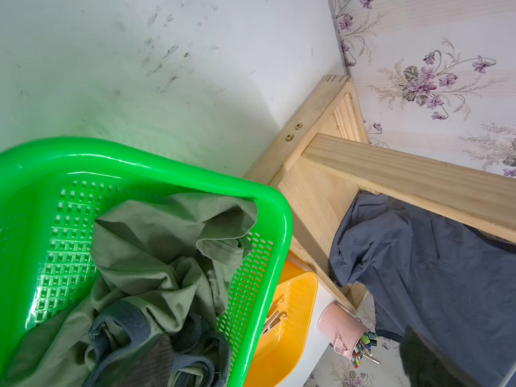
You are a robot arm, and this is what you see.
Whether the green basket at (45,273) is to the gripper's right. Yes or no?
no

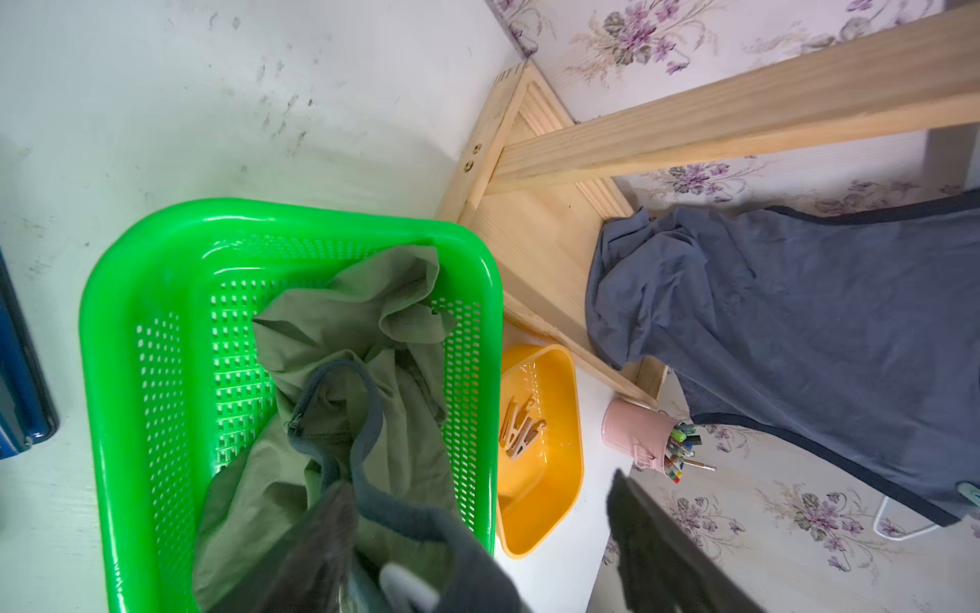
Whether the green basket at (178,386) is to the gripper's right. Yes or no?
no

